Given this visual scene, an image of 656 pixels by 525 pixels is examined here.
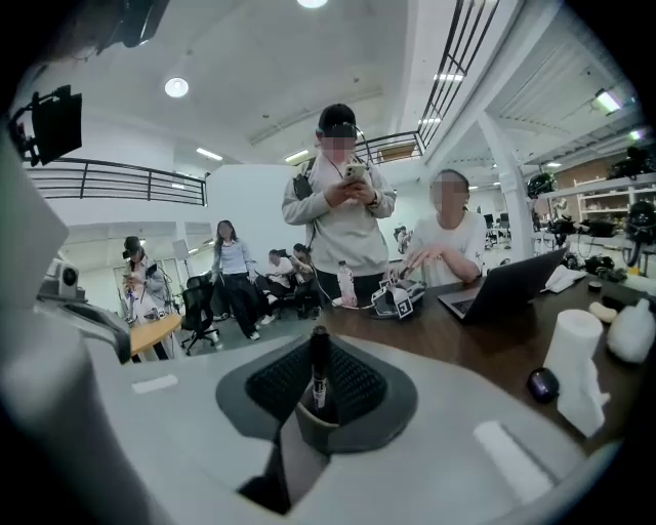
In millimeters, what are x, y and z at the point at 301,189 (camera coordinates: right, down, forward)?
(-131, -358, 738)

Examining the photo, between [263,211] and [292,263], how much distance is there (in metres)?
1.329

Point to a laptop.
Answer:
(503, 289)

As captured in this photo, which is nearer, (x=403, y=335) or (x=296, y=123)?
(x=403, y=335)

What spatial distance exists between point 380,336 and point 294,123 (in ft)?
20.711

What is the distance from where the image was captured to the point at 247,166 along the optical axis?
301.1 centimetres

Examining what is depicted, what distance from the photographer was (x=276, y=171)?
293.0 centimetres

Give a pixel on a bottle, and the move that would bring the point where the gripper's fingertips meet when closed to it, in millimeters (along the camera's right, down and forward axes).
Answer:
(345, 283), offset (85, 49, 554)

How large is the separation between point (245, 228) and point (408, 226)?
4328mm

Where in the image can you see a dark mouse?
(541,385)

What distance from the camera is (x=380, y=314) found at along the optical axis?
1.762ft

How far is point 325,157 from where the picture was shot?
0.785 m

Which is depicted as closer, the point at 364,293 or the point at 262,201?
the point at 364,293

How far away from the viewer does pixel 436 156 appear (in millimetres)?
2630

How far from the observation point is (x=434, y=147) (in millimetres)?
2495

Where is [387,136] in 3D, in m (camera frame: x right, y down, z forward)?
(1.622, -3.321, 3.373)

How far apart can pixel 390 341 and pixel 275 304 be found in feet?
8.432

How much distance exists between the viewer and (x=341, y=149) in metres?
0.698

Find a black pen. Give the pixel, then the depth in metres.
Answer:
[318, 372], 0.102 metres

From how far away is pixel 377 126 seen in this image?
14.160 feet

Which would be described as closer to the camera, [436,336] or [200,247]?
[436,336]
